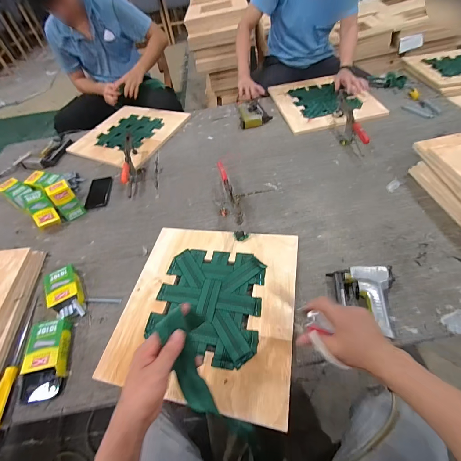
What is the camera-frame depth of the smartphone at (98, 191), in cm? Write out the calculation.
Edges: (112, 177), (86, 209)
True size across the line of sight ≈ 15.3 cm
Apparent size = √((112 - 86)² + (209 - 177)²) = 41 px
Focal length ≈ 270 px
Depth = focal length × true size / apparent size = 270 × 15.3 / 41 = 100.8 cm
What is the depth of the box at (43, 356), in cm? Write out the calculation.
Edges: (53, 320), (40, 402)
True size across the line of sight ≈ 18.7 cm
Apparent size = √((53 - 40)² + (402 - 320)²) = 83 px
Depth = focal length × true size / apparent size = 270 × 18.7 / 83 = 60.8 cm
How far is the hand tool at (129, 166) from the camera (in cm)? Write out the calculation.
Edges: (130, 136), (127, 194)
True size across the line of sight ≈ 21.4 cm
Apparent size = √((130 - 127)² + (194 - 136)²) = 58 px
Depth = focal length × true size / apparent size = 270 × 21.4 / 58 = 99.6 cm
